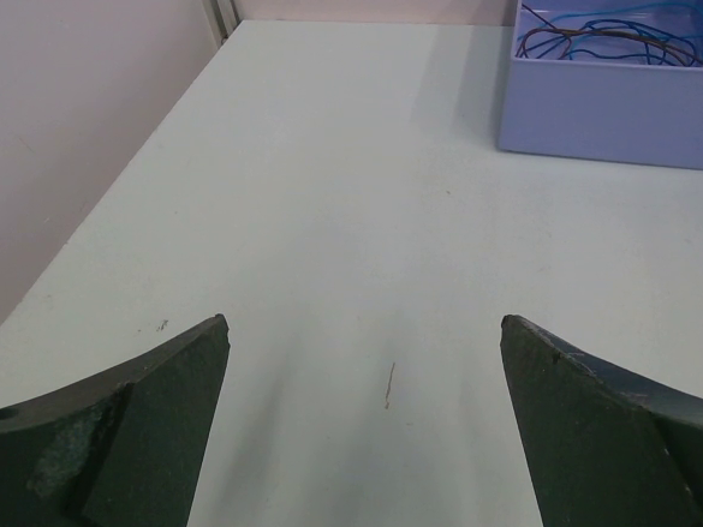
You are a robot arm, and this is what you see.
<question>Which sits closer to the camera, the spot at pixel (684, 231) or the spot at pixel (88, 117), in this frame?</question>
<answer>spot at pixel (684, 231)</answer>
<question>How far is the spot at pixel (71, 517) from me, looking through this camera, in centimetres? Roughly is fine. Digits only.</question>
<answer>7</answer>
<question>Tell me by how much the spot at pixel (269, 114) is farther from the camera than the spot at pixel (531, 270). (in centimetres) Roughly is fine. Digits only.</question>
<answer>13</answer>
